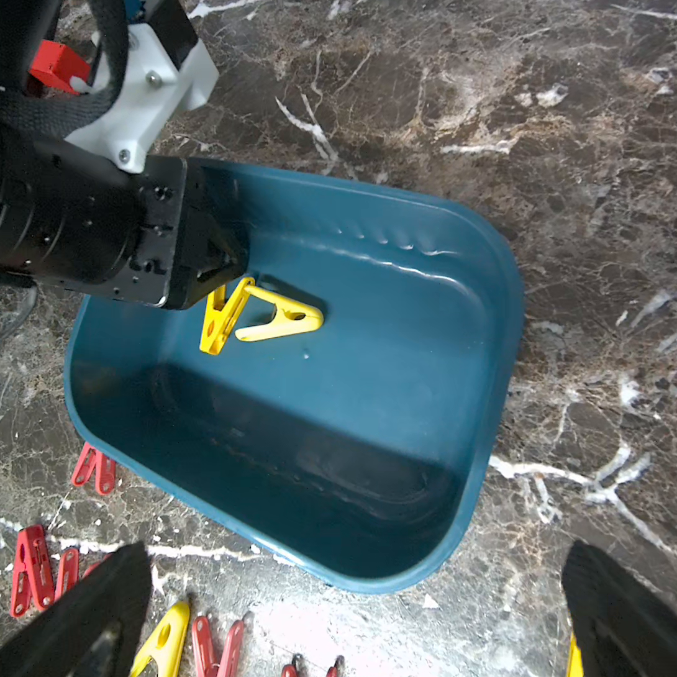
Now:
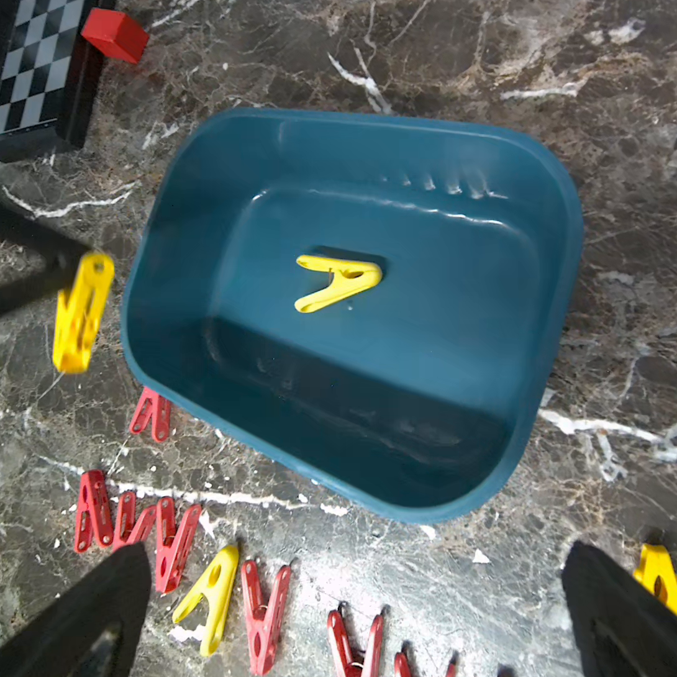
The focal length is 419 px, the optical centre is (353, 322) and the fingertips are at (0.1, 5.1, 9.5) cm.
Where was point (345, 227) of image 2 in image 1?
[295, 269]
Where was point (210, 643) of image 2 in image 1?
out of view
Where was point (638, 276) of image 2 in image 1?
[567, 326]
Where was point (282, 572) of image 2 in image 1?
[234, 628]
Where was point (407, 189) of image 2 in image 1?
[359, 241]
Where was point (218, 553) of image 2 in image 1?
[168, 610]
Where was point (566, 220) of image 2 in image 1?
[507, 284]
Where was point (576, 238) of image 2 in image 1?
[517, 299]
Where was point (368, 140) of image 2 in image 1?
[321, 198]
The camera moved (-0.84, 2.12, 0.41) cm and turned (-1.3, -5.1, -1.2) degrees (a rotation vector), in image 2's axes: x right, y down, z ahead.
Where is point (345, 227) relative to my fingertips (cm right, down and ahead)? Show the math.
Same point in image 1: (295, 269)
Lens distortion: small, but non-square pixels can throw off triangulation
Depth ≈ 28.1 cm
Right of the camera ≈ -0.5 cm
Down from the camera ≈ -6.0 cm
From the fingertips = (right, down, depth) − fingertips = (-0.5, -6.0, 28.1) − (0.1, 5.1, 9.5) = (-0.6, -11.1, 18.6) cm
Between the fingers? no
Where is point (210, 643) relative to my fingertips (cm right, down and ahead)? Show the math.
Same point in image 1: out of view, so can't triangulate
Depth ≈ 25.5 cm
Right of the camera ≈ -8.7 cm
Down from the camera ≈ 18.2 cm
From the fingertips = (right, down, depth) − fingertips = (-8.7, 18.2, 25.5) − (0.1, 5.1, 9.5) = (-8.8, 13.1, 16.0) cm
Between the fingers? no
